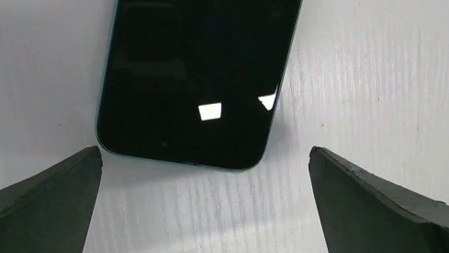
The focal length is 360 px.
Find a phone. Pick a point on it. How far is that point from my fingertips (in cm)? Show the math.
Where the fingertips would meet: pixel (204, 155), depth ≈ 14.9 cm
Phone: pixel (207, 25), depth ≈ 13.8 cm
Ahead = object depth − fingertip depth = 13.8 − 14.9 = -1.1 cm
Right of the fingertips ≈ 0.1 cm
Down from the fingertips ≈ -5.1 cm
Straight-line distance = √(ahead² + right² + down²) = √((-1.1)² + 0.1² + (-5.1)²) = 5.2 cm
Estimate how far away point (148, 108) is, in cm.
14.2
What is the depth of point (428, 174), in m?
0.181
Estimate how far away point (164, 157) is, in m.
0.148
